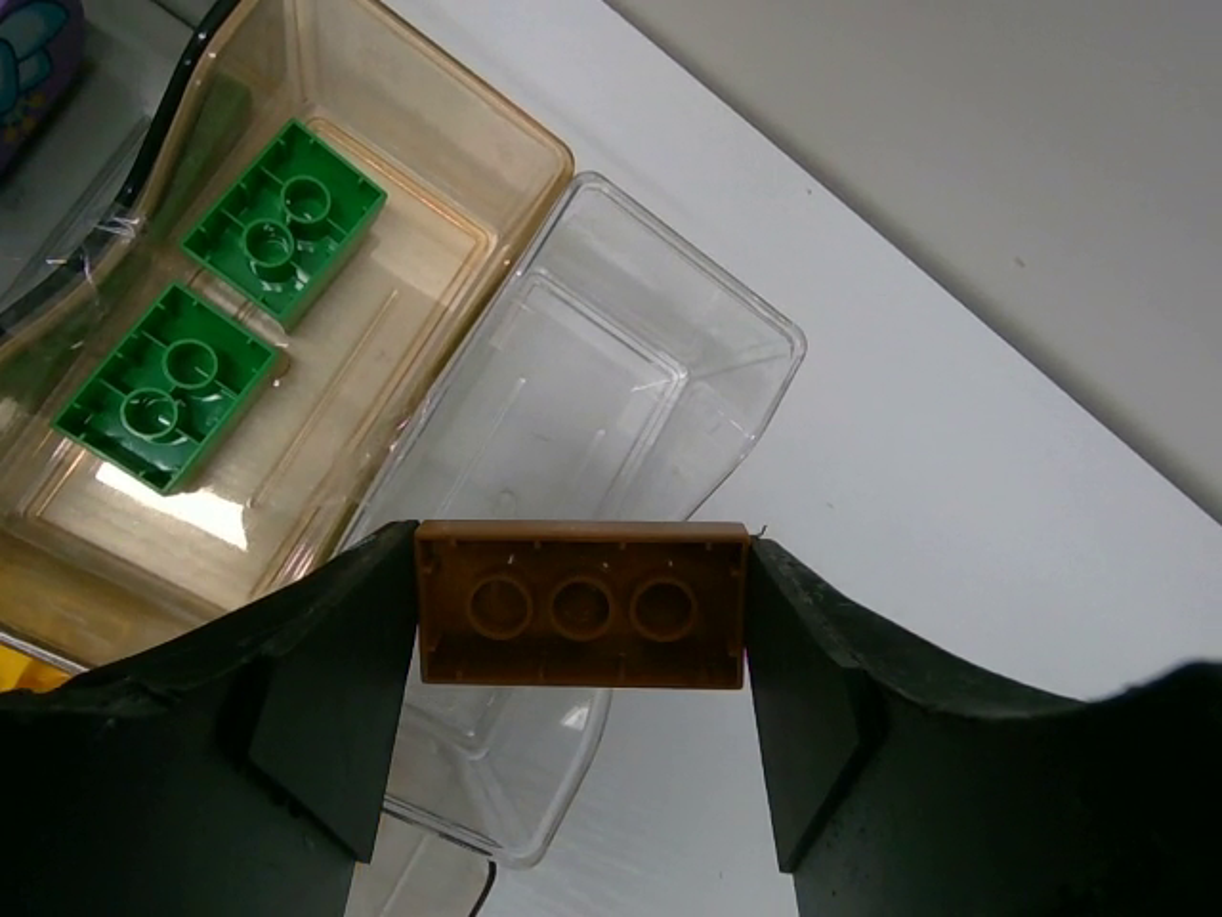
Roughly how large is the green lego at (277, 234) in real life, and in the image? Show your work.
True size ≈ 4.6 cm
Opposite edges: (237, 285), (339, 157)
Size in pixels = sqrt((339 - 237)^2 + (285 - 157)^2) = 164 px
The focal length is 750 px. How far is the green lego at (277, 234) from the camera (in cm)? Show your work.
Depth = focal length * true size / size in pixels = 750 * 4.6 / 164 = 21.0 cm
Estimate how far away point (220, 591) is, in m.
0.22
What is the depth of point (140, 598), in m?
0.20
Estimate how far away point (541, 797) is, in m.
0.25
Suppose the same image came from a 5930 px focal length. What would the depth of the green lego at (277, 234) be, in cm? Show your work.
Depth = focal length * true size / size in pixels = 5930 * 4.6 / 164 = 166.3 cm
